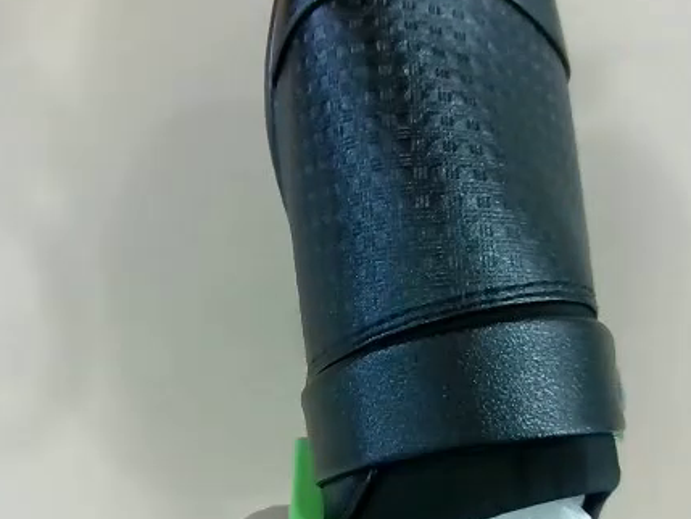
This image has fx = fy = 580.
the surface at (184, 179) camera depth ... 0.255 m
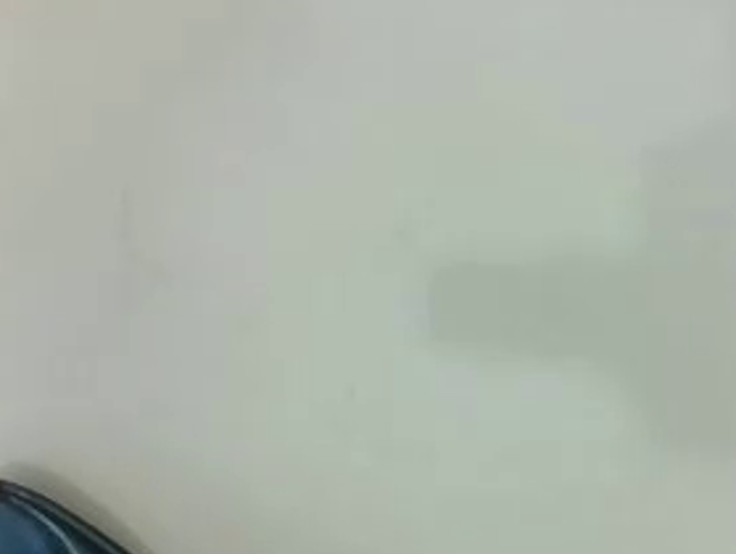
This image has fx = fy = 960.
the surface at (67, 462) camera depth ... 0.376 m
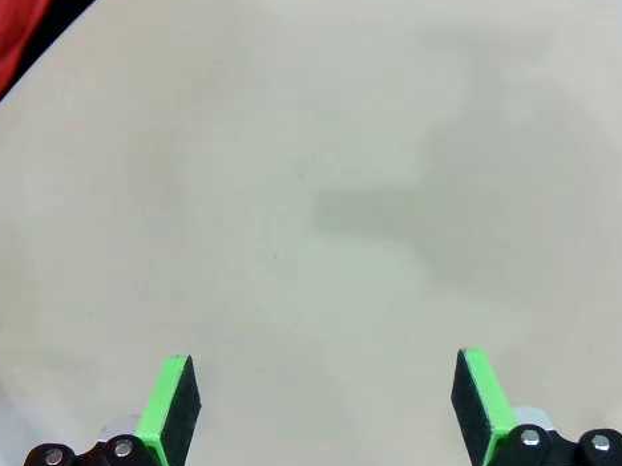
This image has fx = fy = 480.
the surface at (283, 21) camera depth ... 0.318 m
